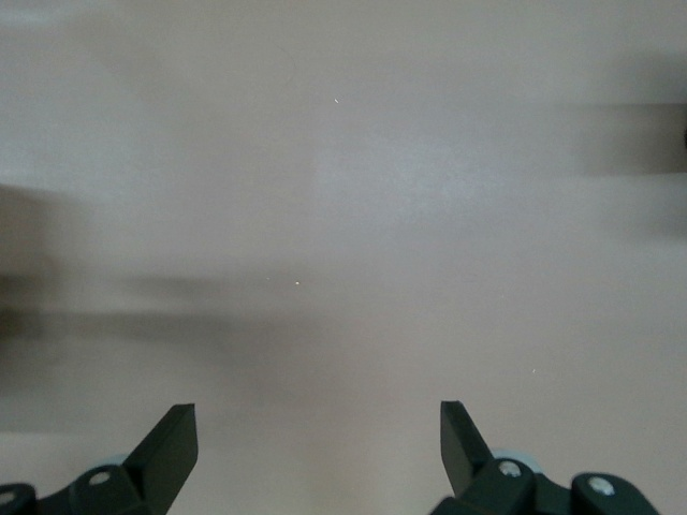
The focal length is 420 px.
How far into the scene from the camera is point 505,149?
1.998 ft

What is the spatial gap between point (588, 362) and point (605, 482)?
64.2 cm

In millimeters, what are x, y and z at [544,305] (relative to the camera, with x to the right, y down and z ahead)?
(304, 71, 633)

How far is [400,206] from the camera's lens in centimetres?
62.1

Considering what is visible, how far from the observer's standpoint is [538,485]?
0.10 meters

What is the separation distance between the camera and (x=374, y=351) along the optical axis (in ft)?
2.12

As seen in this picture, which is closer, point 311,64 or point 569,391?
point 311,64

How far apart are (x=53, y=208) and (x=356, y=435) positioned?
58.9 cm

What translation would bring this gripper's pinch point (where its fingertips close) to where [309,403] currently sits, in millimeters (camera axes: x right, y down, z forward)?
(-47, 170, 493)

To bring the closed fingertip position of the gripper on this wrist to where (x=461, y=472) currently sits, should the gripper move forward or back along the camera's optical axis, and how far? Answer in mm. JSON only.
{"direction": "back", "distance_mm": 37}

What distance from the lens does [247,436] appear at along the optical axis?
0.67 metres

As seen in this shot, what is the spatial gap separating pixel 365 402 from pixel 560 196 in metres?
0.43

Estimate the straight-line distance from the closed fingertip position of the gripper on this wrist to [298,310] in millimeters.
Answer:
482

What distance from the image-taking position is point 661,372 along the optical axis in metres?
0.64

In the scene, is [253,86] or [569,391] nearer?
[253,86]

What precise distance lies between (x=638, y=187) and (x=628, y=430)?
38.1 centimetres

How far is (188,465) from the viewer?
144mm

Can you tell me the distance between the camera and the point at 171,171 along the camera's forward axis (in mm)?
622

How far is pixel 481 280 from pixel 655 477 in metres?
0.43

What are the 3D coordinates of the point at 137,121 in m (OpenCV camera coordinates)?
(-0.310, -0.205, 0.615)

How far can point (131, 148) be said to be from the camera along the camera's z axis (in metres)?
0.62

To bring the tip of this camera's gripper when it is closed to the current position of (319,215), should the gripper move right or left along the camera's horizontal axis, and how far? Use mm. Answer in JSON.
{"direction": "left", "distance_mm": 29}

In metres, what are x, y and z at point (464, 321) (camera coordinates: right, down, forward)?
(0.181, 0.096, 0.638)

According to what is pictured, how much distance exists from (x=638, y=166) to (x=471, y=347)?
363 mm
